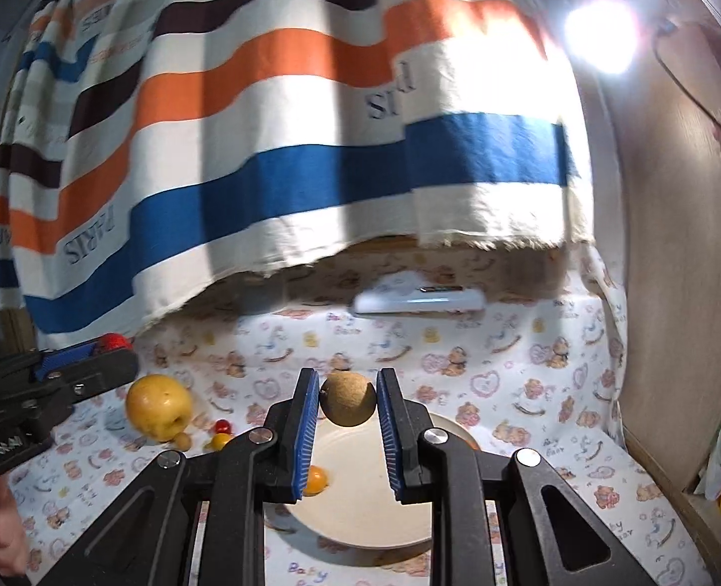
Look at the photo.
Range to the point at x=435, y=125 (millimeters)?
About 233 mm
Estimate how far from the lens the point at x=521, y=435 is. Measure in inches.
About 11.7 in
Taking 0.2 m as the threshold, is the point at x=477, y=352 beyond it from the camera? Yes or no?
Yes
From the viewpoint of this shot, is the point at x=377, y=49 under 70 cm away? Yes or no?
Yes
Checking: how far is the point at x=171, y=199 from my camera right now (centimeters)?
About 24.7 cm
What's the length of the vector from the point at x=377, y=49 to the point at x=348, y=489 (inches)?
About 18.9 in
